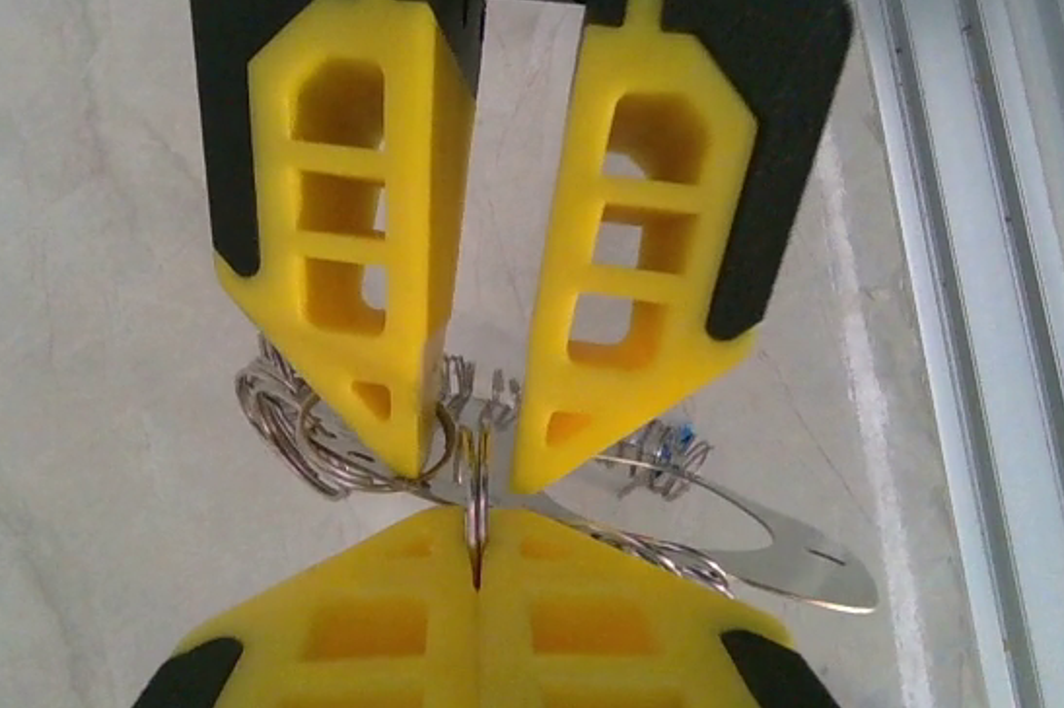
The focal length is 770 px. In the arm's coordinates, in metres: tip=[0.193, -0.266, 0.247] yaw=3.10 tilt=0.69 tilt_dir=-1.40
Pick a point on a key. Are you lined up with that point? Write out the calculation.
Key: at (687, 434)
Spot straight below the gripper: (570, 465)
Gap right in the picture ≈ 0.049 m
Gap up in the picture ≈ 0.012 m
Picture right, in the arm's axes = (cos(yaw), sin(yaw)) = (cos(3.10), sin(3.10)) = (-0.999, 0.042)
Picture up, in the arm's axes = (-sin(yaw), cos(yaw)) = (-0.042, -0.999)
Move = gap right × picture right + gap up × picture up = 0.049 × (-0.999, 0.042) + 0.012 × (-0.042, -0.999) = (-0.049, -0.010) m
New position = tip + move = (0.193, -0.266) + (-0.049, -0.010) = (0.144, -0.276) m
Distance to move = √((-0.049)² + (-0.010)²) = 0.050 m
Lined up (within 0.02 m)? 0.050 ≥ 0.02, so no
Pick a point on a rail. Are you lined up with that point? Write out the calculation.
Rail: at (1028, 181)
Spot straight below the gripper: (570, 465)
Gap right in the picture ≈ 0.190 m
Gap up in the picture ≈ 0.111 m
Picture right, in the arm's axes = (cos(yaw), sin(yaw)) = (cos(3.10), sin(3.10)) = (-0.999, 0.042)
Picture up, in the arm's axes = (-sin(yaw), cos(yaw)) = (-0.042, -0.999)
Move = gap right × picture right + gap up × picture up = 0.190 × (-0.999, 0.042) + 0.111 × (-0.042, -0.999) = (-0.194, -0.103) m
New position = tip + move = (0.193, -0.266) + (-0.194, -0.103) = (-0.001, -0.369) m
Distance to move = √((-0.194)² + (-0.103)²) = 0.220 m
Lined up (within 0.02 m)? 0.220 ≥ 0.02, so no
